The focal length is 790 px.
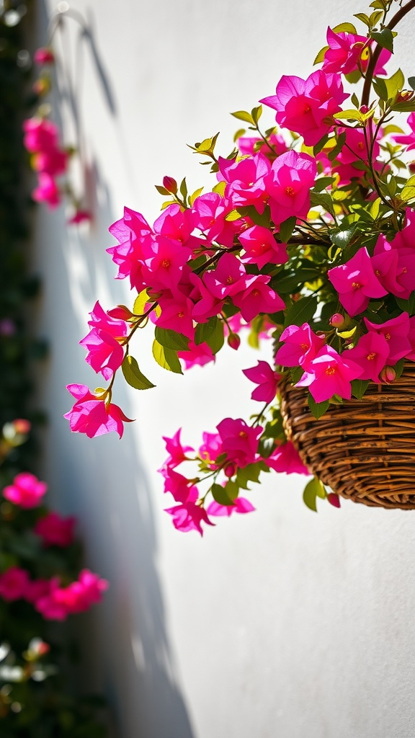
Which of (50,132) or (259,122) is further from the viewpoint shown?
(50,132)

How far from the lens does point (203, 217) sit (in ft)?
2.15

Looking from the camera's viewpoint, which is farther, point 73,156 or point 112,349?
point 73,156

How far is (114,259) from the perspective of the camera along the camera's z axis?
657mm

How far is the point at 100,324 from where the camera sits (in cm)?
66

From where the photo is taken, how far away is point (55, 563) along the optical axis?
2107 mm

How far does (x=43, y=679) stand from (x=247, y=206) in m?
1.62

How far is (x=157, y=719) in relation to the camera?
167 centimetres

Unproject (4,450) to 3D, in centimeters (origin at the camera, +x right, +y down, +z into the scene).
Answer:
(-55, 22, 216)

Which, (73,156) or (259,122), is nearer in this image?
(259,122)

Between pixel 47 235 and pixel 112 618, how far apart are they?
1.27 metres

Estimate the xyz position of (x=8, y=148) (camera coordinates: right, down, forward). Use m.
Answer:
(-0.72, -0.79, 2.84)

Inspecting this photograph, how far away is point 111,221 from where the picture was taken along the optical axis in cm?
198

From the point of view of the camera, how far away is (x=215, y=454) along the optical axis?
807 mm

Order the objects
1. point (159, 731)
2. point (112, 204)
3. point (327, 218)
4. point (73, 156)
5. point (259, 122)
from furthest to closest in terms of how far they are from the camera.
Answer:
point (73, 156), point (112, 204), point (159, 731), point (259, 122), point (327, 218)

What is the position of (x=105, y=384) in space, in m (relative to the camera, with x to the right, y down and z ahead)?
(-0.25, 0.04, 1.96)

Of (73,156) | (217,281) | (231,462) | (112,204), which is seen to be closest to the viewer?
(217,281)

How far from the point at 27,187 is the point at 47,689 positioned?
5.60ft

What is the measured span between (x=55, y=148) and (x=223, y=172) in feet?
6.14

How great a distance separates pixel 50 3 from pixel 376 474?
240cm

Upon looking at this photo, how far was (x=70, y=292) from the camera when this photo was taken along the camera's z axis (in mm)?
2365

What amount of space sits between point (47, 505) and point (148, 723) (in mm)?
914

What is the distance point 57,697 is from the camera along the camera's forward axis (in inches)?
75.2
